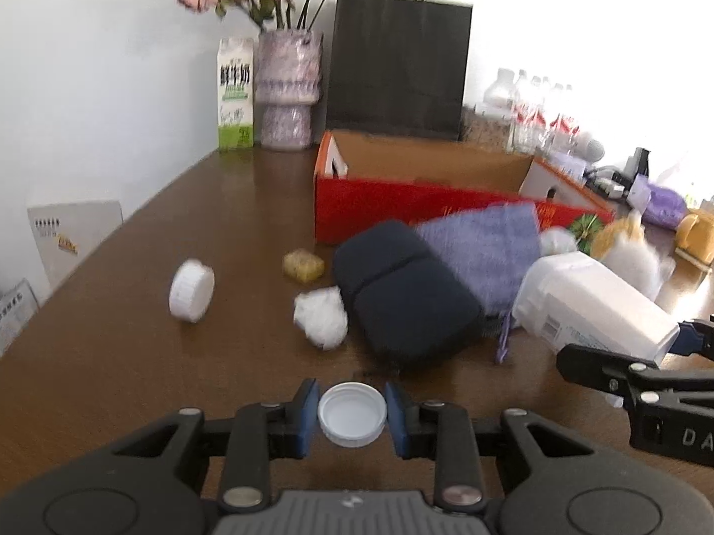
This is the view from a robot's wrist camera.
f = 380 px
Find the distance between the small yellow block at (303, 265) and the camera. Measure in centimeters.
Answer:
31.0cm
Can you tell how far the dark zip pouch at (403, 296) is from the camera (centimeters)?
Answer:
23.8cm
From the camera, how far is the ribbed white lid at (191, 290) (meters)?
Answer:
0.236m
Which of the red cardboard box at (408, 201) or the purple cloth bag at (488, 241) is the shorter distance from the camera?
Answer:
The purple cloth bag
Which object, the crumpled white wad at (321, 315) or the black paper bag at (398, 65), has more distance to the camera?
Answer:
The black paper bag
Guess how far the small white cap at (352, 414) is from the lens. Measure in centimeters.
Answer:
12.3cm
